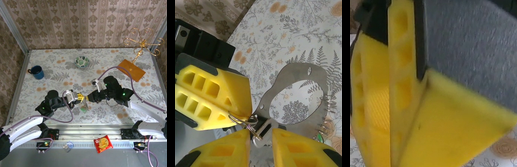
### am i right that the spot at (413, 25) is further from camera than the spot at (384, 38)
Yes or no?
No.

### Is the camera closer to the spot at (392, 108) than to the spot at (381, 63)? Yes or no?
Yes.

### So how far away from us is the spot at (373, 117) in this picture, in cm?
~11.6 cm.

### The spot at (392, 108) from the spot at (384, 38), distance, in cm?
~4.4 cm.

### Estimate, in the real 3D scene, the distance from the spot at (381, 63) to the spot at (413, 25). I need it in cm.
~4.0 cm.

### From the camera, how far is the spot at (446, 124), in cm?
~8.6 cm.

